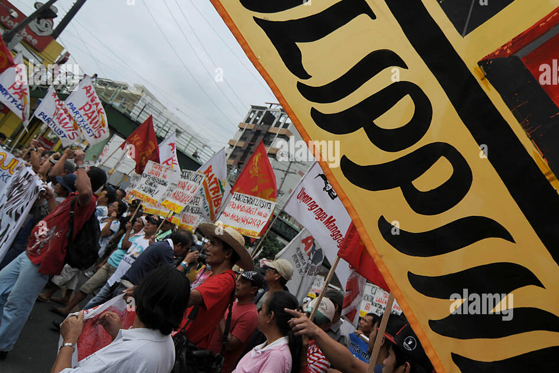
Of the backpack at (83, 242) and the straw hat at (229, 240), the object with the longer maximum extent is the backpack.
Relative to the camera, the backpack at (83, 242) sits at a depth of 3.08 meters.
In the real scene, the backpack at (83, 242) and the black baseball cap at (407, 340) are separated by 2.15 meters, point to point.
